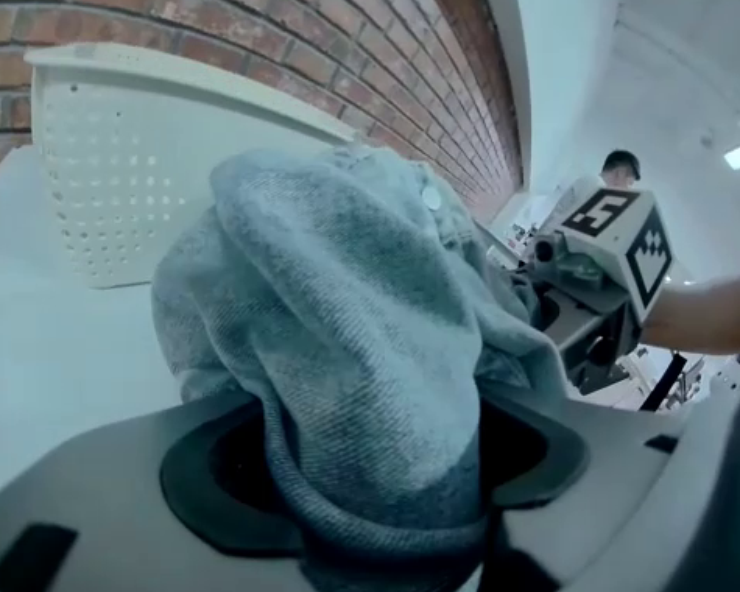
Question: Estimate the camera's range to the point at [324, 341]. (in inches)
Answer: about 2.5 inches

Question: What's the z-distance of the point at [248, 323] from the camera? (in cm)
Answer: about 7.0 centimeters

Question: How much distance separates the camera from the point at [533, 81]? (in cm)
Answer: about 55.2 centimeters

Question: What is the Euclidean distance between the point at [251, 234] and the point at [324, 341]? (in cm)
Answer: about 3.9 centimeters

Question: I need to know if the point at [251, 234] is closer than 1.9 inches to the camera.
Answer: no

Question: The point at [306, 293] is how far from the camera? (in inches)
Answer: about 2.5 inches

